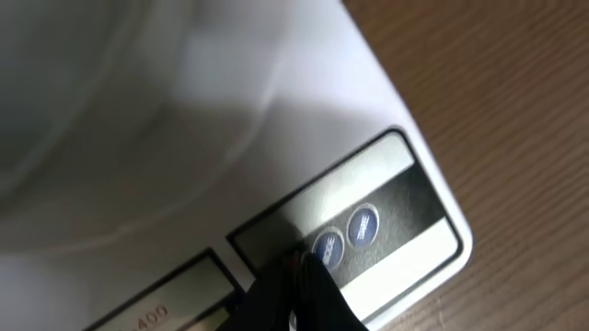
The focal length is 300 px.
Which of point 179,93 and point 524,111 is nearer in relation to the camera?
point 179,93

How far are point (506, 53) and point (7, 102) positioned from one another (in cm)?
18.6

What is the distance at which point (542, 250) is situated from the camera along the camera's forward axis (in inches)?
5.14

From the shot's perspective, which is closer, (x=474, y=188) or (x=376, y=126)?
(x=376, y=126)

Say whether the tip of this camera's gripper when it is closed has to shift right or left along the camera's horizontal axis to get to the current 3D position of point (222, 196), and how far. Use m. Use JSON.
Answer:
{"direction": "left", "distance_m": 0.023}

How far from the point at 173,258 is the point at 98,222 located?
2.5 cm

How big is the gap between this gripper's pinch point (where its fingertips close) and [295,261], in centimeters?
0.4

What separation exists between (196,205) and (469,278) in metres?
0.117

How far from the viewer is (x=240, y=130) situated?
9.4 cm

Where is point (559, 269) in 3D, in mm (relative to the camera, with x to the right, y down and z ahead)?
(117, 46, 131)

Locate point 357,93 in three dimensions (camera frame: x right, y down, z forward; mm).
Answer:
(20, -24, 99)

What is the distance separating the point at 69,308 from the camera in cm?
9.1

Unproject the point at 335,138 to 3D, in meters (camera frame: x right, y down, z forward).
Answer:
(0.013, -0.009, 0.099)

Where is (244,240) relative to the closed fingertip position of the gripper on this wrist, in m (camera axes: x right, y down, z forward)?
(-0.016, -0.009, 0.002)

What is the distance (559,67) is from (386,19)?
81 mm

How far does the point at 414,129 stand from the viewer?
0.336 feet

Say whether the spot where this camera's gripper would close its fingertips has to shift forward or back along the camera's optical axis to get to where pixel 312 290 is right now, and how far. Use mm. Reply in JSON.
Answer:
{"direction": "back", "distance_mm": 24}

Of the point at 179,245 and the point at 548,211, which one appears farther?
the point at 548,211

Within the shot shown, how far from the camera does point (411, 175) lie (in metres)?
0.104

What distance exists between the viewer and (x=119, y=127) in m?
0.090

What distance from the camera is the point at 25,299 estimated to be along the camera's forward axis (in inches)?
3.52

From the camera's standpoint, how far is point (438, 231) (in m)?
0.108

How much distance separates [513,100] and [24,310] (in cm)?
19.4

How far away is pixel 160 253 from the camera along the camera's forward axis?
9.4 cm

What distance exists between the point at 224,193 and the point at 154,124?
3.0cm
